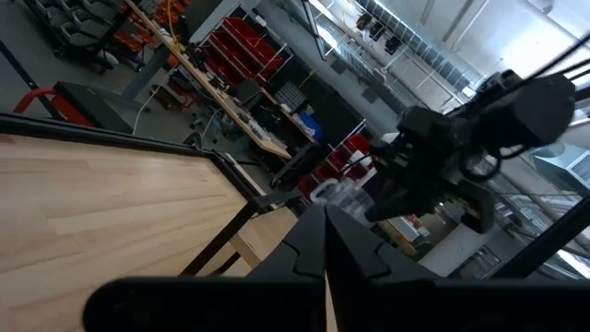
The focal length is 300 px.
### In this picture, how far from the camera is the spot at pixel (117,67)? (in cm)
Around 313.6 centimetres.

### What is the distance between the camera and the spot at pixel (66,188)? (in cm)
Around 35.1 centimetres.

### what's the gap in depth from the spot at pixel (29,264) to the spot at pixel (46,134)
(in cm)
Around 13.0 centimetres.

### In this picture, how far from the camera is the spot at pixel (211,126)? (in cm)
Around 350.8 centimetres.

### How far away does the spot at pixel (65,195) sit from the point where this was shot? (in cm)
Around 34.3 centimetres.

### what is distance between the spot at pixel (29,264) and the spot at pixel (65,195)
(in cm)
Around 10.8 centimetres.

